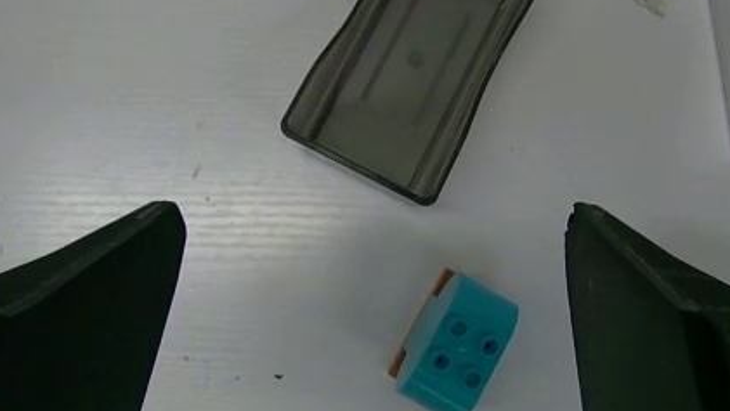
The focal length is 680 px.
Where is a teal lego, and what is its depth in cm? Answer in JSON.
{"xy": [458, 339], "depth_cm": 29.9}
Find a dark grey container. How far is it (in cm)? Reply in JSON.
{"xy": [385, 103], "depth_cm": 38.3}
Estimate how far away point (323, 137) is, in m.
0.378
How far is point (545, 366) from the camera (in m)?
0.368
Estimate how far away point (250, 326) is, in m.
0.361
